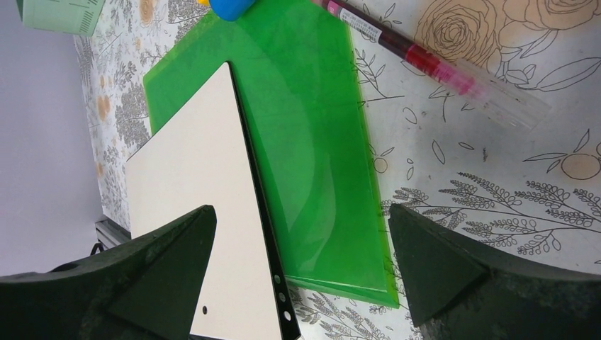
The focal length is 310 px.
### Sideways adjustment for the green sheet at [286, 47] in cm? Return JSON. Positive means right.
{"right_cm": -1.1}

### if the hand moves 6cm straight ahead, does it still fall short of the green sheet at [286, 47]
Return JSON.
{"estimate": true}

